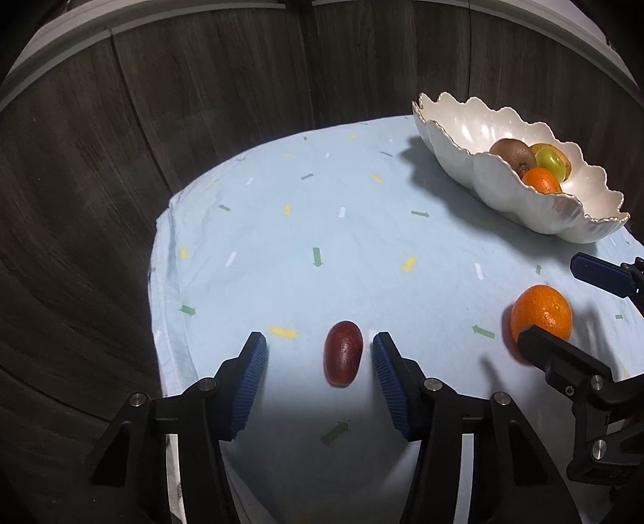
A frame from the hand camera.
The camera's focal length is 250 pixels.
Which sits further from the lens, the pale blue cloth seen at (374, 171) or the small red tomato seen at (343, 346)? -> The pale blue cloth.
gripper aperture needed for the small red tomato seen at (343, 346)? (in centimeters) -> 1.9cm.
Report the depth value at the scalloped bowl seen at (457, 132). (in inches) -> 10.2in.
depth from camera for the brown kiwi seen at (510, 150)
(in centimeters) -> 16.9cm.
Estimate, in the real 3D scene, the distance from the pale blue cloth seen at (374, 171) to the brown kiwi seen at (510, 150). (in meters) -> 0.153m.
